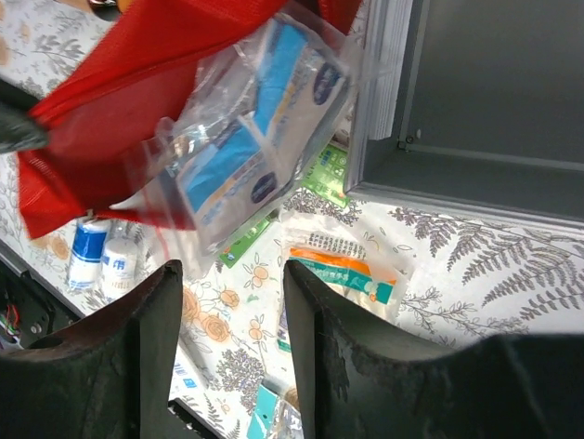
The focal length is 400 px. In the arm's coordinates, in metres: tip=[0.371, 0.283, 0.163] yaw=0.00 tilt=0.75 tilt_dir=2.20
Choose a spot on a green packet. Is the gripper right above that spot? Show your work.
Green packet: pixel (322, 180)
Where the gripper would land: (338, 194)
Error right in the picture ~ -0.011 m
Error up in the picture ~ 0.007 m
Picture right, in the arm's axes = (cos(yaw), sin(yaw)) = (cos(0.00), sin(0.00)) = (1.000, 0.000)
Picture up, in the arm's axes = (-sin(yaw), cos(yaw)) = (0.000, 1.000)
Move = error right * picture right + error up * picture up = -0.011 * (1.000, 0.000) + 0.007 * (0.000, 1.000) = (-0.011, 0.007) m
Goal = tip + move = (0.371, 0.283) + (-0.011, 0.007) = (0.360, 0.290) m
Distance to move = sqrt((-0.011)**2 + 0.007**2) = 0.013 m
Lined up (within 0.02 m)? 0.013 < 0.02, so yes
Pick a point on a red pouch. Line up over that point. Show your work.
Red pouch: pixel (84, 179)
Where the gripper would land: (338, 194)
Error right in the picture ~ -0.071 m
Error up in the picture ~ 0.028 m
Picture right, in the arm's axes = (cos(yaw), sin(yaw)) = (cos(0.00), sin(0.00)) = (1.000, 0.000)
Picture up, in the arm's axes = (-sin(yaw), cos(yaw)) = (0.000, 1.000)
Move = error right * picture right + error up * picture up = -0.071 * (1.000, 0.000) + 0.028 * (0.000, 1.000) = (-0.071, 0.028) m
Goal = tip + move = (0.371, 0.283) + (-0.071, 0.028) = (0.300, 0.311) m
Distance to move = sqrt((-0.071)**2 + 0.028**2) = 0.076 m
Lined up to begin with (within 0.02 m)? 0.076 >= 0.02, so no
